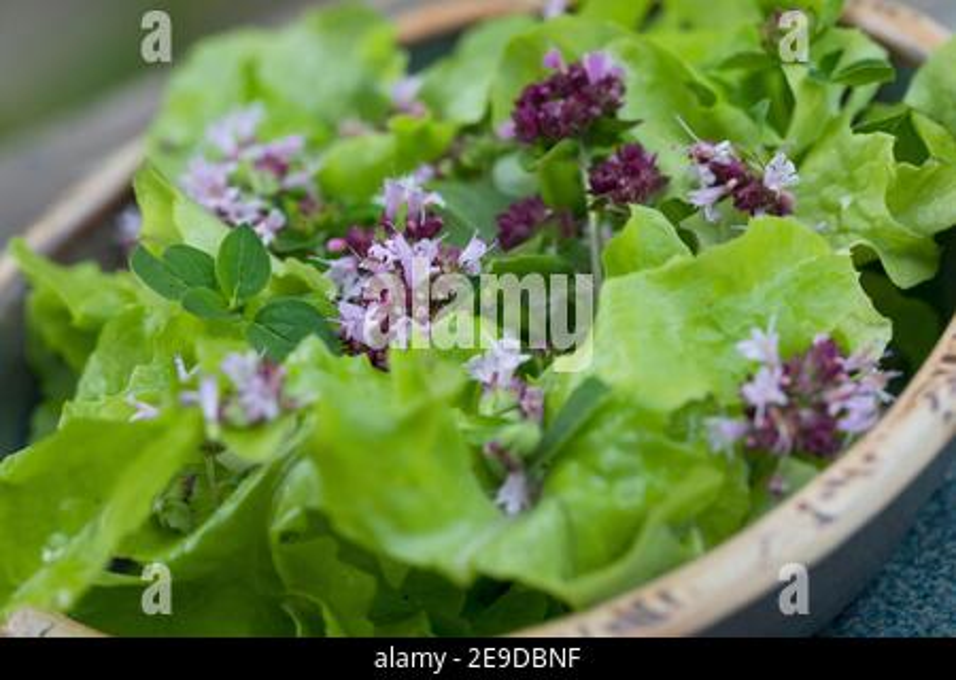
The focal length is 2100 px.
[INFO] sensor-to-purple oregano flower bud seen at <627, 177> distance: 48 centimeters
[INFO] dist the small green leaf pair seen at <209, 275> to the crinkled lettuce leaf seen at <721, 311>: 12 centimeters
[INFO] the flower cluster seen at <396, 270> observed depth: 45 centimeters
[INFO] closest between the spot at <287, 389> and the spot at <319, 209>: the spot at <287, 389>
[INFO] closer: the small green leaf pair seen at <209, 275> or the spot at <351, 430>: the spot at <351, 430>
